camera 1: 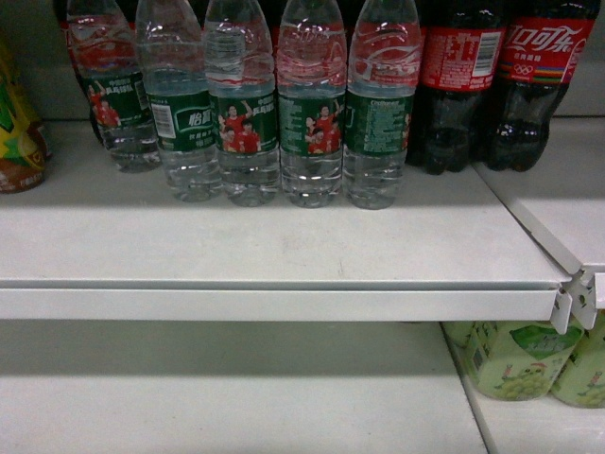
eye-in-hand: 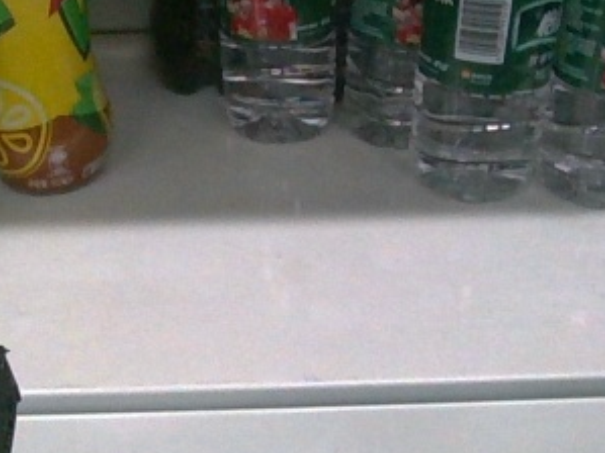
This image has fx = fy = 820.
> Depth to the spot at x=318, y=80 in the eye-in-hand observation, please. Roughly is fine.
454 mm
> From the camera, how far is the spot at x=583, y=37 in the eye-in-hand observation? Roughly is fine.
371 mm
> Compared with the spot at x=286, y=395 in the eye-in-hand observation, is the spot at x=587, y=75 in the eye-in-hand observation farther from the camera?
yes
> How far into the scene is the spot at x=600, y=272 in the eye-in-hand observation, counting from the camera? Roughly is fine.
364 mm
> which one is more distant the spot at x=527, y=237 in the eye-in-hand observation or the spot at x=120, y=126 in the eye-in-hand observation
the spot at x=120, y=126 in the eye-in-hand observation
